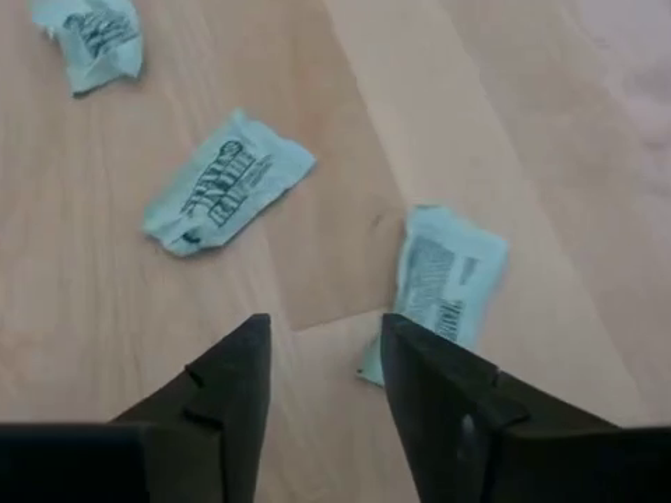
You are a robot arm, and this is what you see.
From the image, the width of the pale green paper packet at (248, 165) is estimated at 2.9 cm.
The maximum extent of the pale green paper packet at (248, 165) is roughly 5.5 cm.
